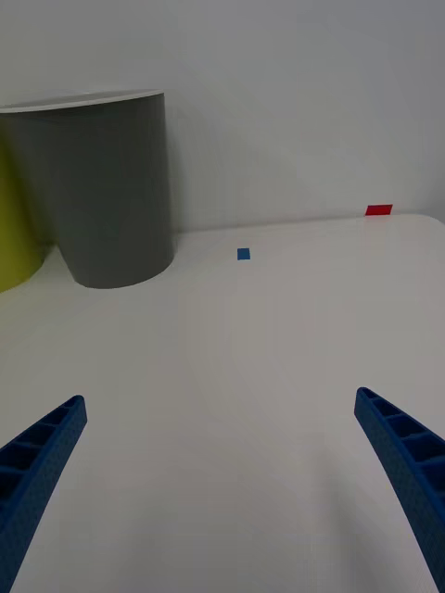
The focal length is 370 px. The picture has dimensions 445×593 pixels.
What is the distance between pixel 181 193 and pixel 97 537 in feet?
1.651

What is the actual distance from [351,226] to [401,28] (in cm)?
27.6

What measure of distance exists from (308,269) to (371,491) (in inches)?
12.21

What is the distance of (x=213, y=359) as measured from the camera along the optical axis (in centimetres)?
36.5

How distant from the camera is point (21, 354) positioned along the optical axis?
0.396m

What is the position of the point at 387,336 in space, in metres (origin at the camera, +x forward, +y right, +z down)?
(0.371, 0.173, 0.038)

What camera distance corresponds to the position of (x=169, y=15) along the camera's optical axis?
1.559 ft

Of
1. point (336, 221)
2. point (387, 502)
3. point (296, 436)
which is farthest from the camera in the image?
point (336, 221)

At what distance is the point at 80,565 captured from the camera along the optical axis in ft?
0.721

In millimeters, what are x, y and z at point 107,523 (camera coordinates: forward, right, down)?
(239, -74, 149)

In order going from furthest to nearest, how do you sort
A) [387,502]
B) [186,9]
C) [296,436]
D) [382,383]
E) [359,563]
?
[186,9] → [382,383] → [296,436] → [387,502] → [359,563]

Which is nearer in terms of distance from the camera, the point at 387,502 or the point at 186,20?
the point at 387,502

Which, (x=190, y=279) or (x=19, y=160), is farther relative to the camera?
(x=190, y=279)

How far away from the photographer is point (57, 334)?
1.380 ft

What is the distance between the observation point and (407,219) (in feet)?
2.023

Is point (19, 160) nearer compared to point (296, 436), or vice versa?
point (296, 436)

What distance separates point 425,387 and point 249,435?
0.522 feet

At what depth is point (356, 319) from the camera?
0.400 meters

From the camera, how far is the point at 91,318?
0.445m

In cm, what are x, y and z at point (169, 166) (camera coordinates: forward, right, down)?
(58.5, -8.0, -21.4)

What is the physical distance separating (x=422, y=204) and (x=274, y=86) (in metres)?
0.329

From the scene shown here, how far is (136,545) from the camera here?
0.227 m

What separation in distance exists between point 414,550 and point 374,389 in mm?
126
